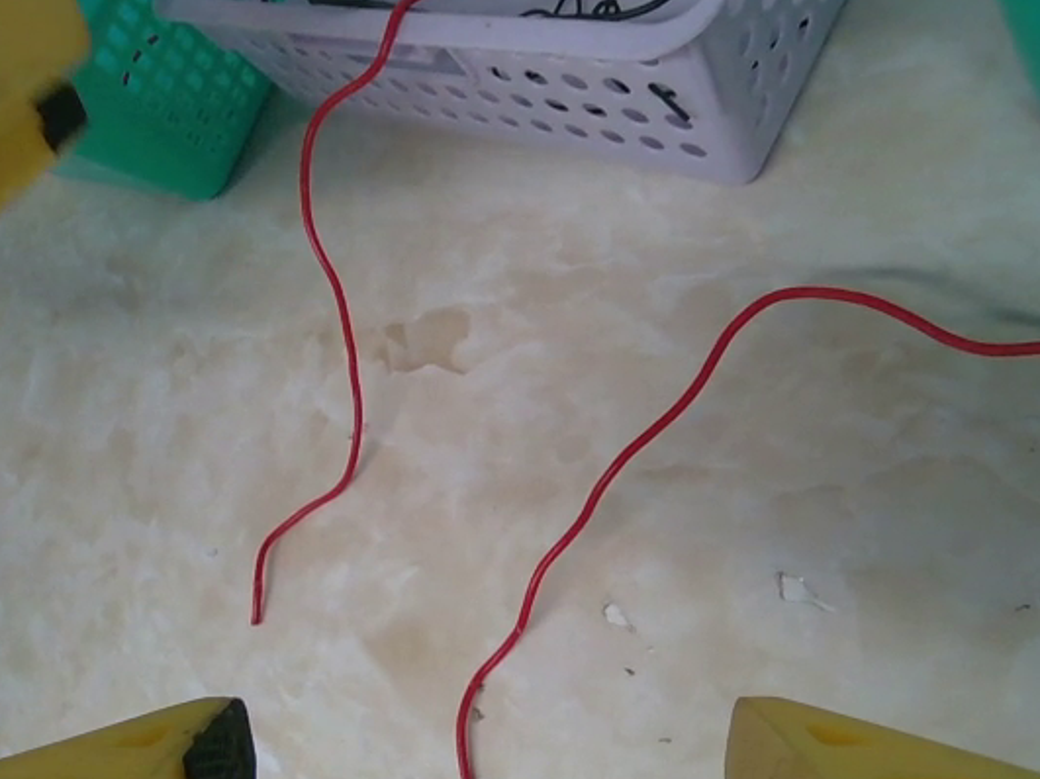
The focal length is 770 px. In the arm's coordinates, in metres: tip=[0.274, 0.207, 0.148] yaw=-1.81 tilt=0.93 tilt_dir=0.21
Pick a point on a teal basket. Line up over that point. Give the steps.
Teal basket: pixel (173, 102)
Going straight down, the gripper lands at: (744, 729)
Offset right in the picture ~ -0.203 m
Offset up in the picture ~ 0.263 m
Picture right, in the arm's axes = (cos(yaw), sin(yaw)) = (cos(-1.81), sin(-1.81)) = (-0.237, -0.972)
Picture up, in the arm's axes = (-sin(yaw), cos(yaw)) = (0.972, -0.237)
Move = offset right * picture right + offset up * picture up = -0.203 * (-0.237, -0.972) + 0.263 * (0.972, -0.237) = (0.304, 0.135) m
Target = tip + move = (0.274, 0.207) + (0.304, 0.135) = (0.578, 0.342) m
Length of the move = sqrt(0.304**2 + 0.135**2) = 0.333 m
Lined up before the move (within 0.02 m)? 0.333 >= 0.02, so no
